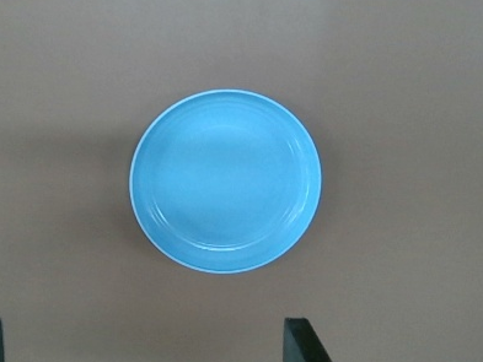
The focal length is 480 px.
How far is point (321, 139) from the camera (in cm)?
50.7
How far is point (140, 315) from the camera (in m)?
0.547
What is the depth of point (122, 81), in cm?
49.3
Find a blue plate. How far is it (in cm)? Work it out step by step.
Pixel: (226, 168)
Opposite edges: (130, 181), (320, 181)
Size in pixels = 320 - 130 = 190 px
Physical size ~ 19.5 cm
Distance from the camera = focal length * physical size / size in pixels = 480 * 19.5 / 190 = 49.3 cm
